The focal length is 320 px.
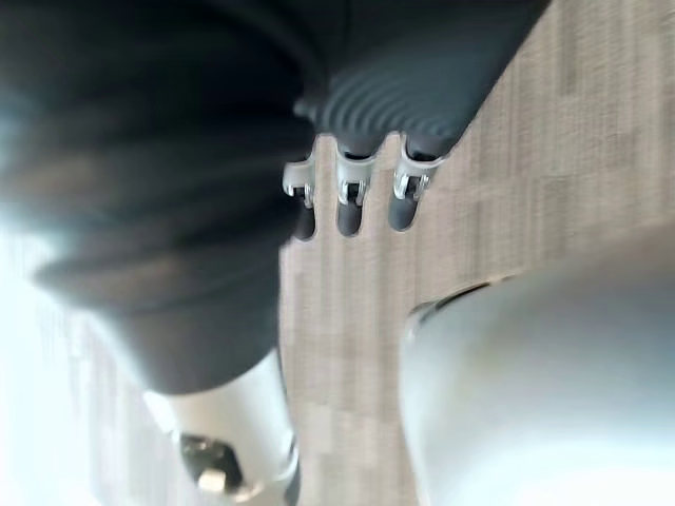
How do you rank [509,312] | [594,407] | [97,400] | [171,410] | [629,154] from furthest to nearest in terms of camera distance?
[97,400], [629,154], [509,312], [594,407], [171,410]

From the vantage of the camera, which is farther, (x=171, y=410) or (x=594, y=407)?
(x=594, y=407)

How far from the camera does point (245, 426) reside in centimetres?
6.9

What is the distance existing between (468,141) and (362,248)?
279 mm

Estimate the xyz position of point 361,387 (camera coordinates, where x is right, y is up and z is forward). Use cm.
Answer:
(6.9, -26.4, 69.1)

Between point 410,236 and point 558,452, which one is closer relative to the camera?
point 558,452

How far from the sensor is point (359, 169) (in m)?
0.157

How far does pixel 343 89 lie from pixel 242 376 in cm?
6.2

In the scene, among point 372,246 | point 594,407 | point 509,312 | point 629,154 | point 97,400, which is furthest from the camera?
point 97,400

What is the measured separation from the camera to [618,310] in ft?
0.397

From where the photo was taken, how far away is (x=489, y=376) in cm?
13.1

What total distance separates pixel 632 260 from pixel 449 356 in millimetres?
87

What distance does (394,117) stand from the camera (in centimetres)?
7.5

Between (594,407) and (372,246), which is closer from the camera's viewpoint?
(594,407)

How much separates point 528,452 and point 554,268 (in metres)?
0.079

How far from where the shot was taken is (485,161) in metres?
0.552

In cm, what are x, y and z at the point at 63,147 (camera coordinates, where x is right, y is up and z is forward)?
(-3.6, 1.6, 4.3)

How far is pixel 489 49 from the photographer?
65 mm

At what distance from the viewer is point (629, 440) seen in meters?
0.104

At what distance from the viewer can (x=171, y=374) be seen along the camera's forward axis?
0.060 metres

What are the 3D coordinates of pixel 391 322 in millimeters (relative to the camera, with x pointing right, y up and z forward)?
(128, -116, 653)

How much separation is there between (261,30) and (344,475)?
83.9cm
